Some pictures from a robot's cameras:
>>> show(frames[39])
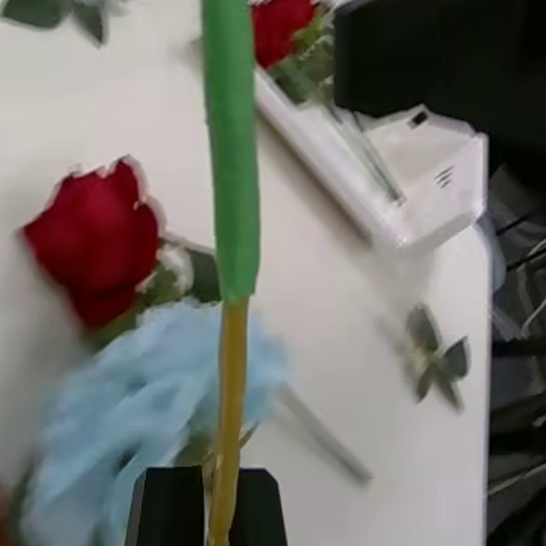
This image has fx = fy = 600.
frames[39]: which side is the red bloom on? Left
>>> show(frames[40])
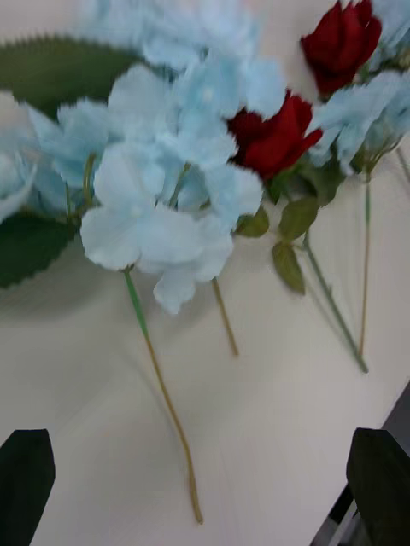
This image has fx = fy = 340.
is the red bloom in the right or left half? Right
